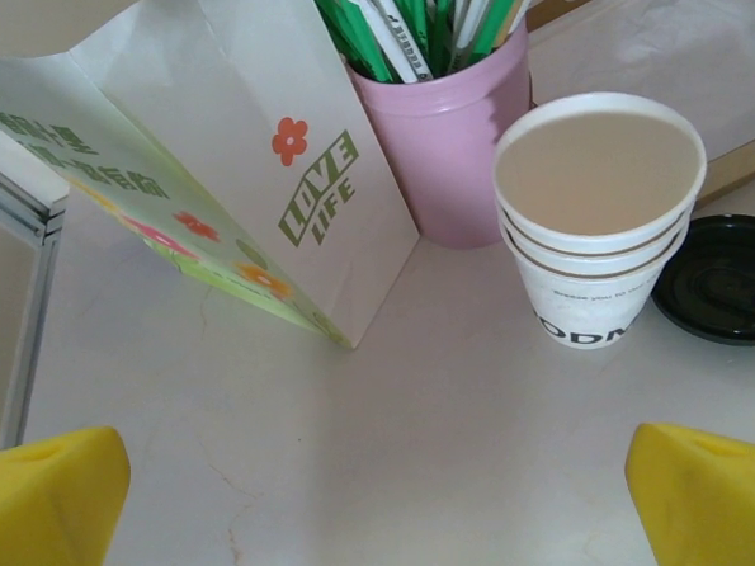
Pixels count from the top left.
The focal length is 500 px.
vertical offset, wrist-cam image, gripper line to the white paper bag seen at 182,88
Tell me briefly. 5.0 cm up in the wrist view.
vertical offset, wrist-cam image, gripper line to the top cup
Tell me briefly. 1.3 cm up in the wrist view.
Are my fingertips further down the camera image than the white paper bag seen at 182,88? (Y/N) Y.
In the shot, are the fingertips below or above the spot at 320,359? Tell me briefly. The fingertips appear below the spot at 320,359 in the shot.
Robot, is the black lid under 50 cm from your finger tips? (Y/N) Y
